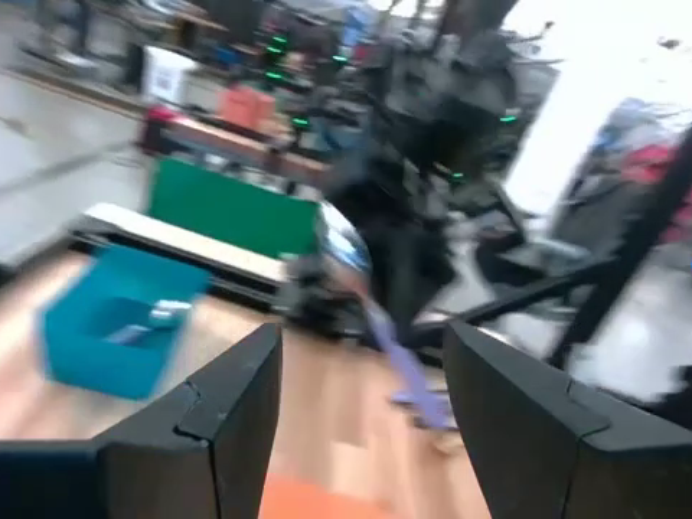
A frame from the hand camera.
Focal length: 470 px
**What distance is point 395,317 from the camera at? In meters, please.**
Approximately 0.313m

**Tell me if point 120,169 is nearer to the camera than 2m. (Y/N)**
N

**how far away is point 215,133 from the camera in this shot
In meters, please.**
Approximately 1.631m

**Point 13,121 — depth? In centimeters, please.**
Approximately 352.5cm

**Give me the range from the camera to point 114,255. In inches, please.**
Approximately 22.5in

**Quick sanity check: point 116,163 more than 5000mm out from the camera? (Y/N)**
N

